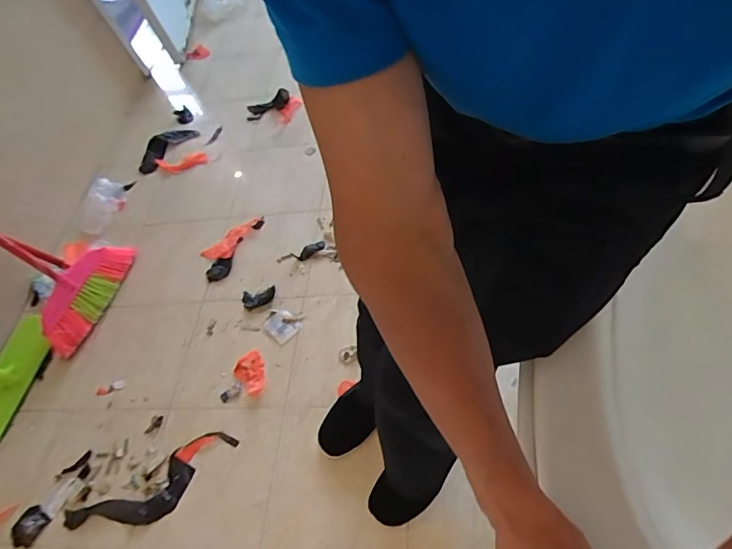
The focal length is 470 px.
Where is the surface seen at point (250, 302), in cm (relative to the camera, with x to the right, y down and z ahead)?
(-30.6, 7.5, 128.3)

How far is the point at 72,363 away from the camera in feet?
4.261

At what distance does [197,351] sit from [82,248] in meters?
0.539

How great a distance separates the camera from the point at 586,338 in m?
0.449

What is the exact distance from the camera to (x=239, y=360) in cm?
120.1

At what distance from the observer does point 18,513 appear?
107.7 cm

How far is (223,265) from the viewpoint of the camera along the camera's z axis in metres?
1.373

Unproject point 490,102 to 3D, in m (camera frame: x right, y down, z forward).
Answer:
(0.080, -0.110, 0.296)

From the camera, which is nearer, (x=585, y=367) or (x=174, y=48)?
(x=585, y=367)

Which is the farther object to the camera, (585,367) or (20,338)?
(20,338)

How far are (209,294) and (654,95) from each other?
124.0 centimetres

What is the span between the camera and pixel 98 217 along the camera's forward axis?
1.547m

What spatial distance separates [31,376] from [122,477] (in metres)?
0.417

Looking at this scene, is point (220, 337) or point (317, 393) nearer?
point (317, 393)

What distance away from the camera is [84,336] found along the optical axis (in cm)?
132.8

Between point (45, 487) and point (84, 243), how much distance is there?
0.692 m

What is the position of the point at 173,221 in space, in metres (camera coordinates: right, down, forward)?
(-0.598, -0.164, 1.517)

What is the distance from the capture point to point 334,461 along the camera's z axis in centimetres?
100.9

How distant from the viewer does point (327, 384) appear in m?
1.105

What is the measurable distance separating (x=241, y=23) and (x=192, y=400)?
1.467m

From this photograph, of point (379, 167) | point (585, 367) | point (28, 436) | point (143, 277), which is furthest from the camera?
point (143, 277)

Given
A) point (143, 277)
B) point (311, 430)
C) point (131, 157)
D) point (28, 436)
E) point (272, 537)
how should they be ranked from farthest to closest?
point (131, 157) → point (143, 277) → point (28, 436) → point (311, 430) → point (272, 537)

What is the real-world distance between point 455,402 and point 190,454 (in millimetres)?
950
